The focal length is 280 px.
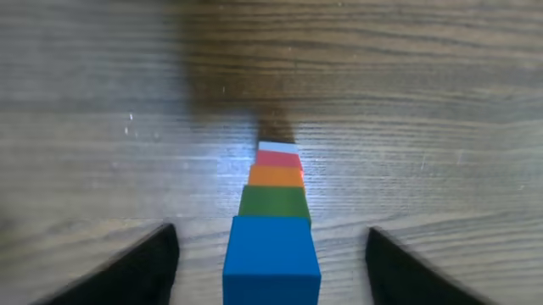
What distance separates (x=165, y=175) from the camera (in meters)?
0.202

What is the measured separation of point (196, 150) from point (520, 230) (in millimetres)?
265

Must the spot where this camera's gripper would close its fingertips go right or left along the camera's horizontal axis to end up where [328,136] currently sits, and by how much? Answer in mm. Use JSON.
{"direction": "right", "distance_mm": 41}

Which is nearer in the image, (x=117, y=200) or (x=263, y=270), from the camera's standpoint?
(x=263, y=270)

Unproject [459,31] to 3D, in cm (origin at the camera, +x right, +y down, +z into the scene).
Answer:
(11.9, -7.8, 17.3)

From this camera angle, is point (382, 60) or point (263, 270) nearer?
point (263, 270)

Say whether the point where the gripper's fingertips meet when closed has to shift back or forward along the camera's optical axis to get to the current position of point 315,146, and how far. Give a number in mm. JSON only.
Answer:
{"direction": "forward", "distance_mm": 97}

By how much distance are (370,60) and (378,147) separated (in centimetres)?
6.1

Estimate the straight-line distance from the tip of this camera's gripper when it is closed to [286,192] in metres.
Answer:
0.024

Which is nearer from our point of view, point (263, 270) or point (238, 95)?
point (263, 270)

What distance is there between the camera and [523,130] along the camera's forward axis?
0.641ft

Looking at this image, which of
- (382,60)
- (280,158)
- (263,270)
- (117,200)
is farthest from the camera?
(117,200)

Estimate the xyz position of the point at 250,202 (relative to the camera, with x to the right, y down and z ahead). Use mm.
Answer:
(-8, 19, 110)

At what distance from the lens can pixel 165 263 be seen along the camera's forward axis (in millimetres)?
94

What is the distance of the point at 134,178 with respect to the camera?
0.202 meters

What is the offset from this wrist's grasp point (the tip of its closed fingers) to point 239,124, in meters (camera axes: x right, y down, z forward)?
(-0.021, -0.052, 0.091)

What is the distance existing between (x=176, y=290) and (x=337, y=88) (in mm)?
210

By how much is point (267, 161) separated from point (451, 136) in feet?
0.455

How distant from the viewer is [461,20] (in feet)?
0.562

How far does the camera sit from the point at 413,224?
0.220 meters

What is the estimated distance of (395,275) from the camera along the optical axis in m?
0.079

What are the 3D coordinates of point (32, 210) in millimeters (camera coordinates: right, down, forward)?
(-180, 42, 209)

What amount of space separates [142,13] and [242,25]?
2.40 inches

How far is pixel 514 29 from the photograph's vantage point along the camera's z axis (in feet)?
0.570

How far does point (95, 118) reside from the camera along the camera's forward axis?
187 mm

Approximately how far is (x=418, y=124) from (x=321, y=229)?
0.105m

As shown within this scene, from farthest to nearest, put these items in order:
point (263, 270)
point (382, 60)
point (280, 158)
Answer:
1. point (382, 60)
2. point (280, 158)
3. point (263, 270)
